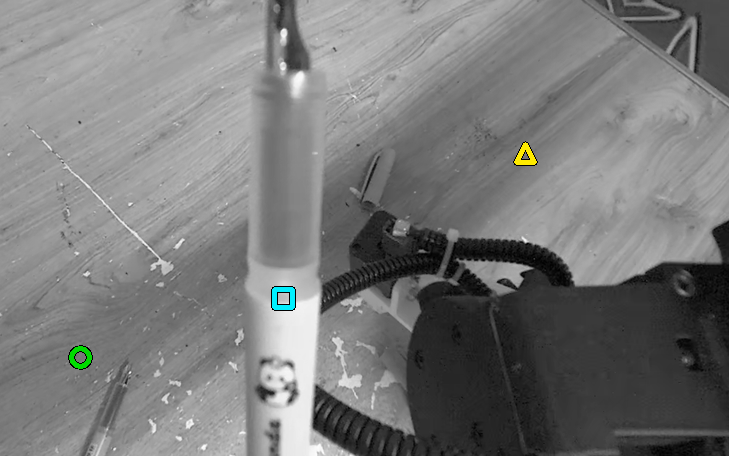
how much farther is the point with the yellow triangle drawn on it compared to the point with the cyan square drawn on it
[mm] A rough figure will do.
About 416 millimeters
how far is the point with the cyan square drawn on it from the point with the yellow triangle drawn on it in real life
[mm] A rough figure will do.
About 450 millimeters
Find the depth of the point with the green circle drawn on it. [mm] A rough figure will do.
About 306 millimeters
